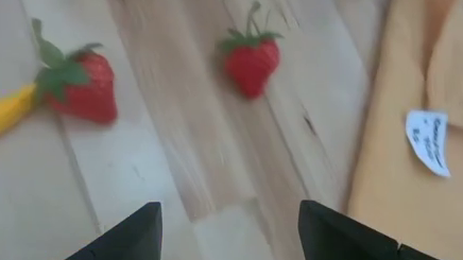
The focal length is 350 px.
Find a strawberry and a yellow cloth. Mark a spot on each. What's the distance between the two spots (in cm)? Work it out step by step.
Strawberry: pixel (251, 50), depth ~ 19.2 cm
Yellow cloth: pixel (456, 64), depth ~ 27.5 cm
Difference in the image plane ~ 17.8 cm
Depth difference = 27.5 - 19.2 = 8.3 cm
Straight-line distance = sqrt(difference in the image plane**2 + depth difference**2) = sqrt(17.8**2 + 8.3**2) = 19.6 cm
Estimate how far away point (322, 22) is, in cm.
25.9
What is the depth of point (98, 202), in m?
0.169
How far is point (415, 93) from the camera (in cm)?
26.2
